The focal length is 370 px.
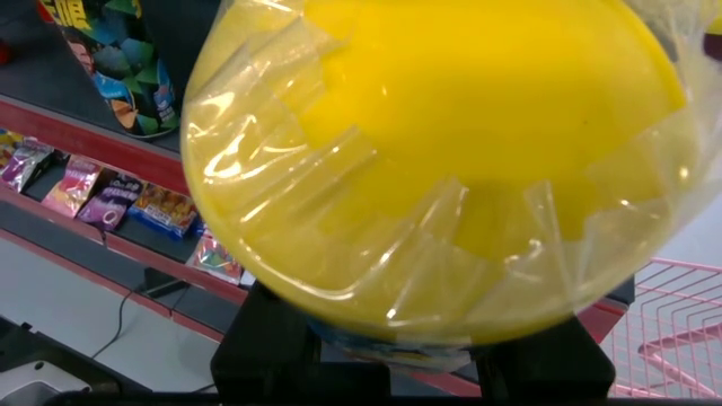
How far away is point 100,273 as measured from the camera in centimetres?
125.1

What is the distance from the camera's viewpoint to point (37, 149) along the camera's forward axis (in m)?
0.96

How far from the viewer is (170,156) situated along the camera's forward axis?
0.39 meters

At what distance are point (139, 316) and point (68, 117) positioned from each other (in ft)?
3.24

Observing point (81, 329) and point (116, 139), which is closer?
point (116, 139)

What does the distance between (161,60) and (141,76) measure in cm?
2.5

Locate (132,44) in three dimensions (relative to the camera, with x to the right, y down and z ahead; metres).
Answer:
(-0.194, -0.138, 0.327)

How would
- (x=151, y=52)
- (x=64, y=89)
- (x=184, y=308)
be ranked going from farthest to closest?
(x=184, y=308) → (x=64, y=89) → (x=151, y=52)

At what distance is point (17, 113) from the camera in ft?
1.52

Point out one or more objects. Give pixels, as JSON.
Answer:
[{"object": "pink cart", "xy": [677, 327]}]

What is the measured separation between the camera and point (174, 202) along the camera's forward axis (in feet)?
2.71

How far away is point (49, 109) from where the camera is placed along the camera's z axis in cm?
45.1

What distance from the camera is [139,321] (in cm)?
121.5

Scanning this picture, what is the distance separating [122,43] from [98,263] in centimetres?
120.5

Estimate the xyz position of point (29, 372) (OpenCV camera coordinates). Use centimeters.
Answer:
(-31.0, 16.3, 36.1)

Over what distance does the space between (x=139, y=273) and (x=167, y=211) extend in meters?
0.56

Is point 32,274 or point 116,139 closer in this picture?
point 116,139

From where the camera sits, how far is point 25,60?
51.6cm
